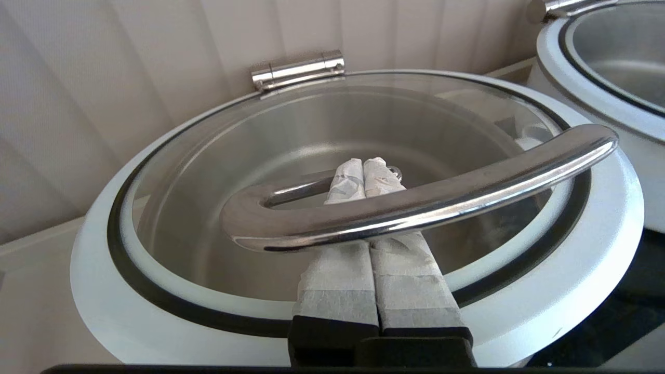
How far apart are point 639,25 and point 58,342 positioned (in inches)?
33.78

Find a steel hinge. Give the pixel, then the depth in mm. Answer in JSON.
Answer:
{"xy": [297, 70], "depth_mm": 416}

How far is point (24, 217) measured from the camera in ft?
1.295

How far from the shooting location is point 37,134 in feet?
1.159

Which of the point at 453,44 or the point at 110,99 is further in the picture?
the point at 453,44

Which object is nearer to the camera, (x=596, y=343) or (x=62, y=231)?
(x=596, y=343)

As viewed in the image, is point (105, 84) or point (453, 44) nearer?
point (105, 84)

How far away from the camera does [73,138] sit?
14.64 inches

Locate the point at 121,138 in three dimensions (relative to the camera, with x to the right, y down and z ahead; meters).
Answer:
(-0.254, -0.065, 0.397)

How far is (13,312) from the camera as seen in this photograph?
34.4 cm

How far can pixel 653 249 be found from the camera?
1.154 ft

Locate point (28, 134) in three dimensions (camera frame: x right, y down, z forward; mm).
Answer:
(-325, -62, 349)

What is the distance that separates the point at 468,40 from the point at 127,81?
0.499 m

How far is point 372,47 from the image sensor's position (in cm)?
46.4

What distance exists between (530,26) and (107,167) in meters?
0.705

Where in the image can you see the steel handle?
(415, 205)

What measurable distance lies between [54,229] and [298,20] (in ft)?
1.264

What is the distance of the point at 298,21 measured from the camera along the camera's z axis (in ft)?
1.316

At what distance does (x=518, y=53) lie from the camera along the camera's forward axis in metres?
0.621
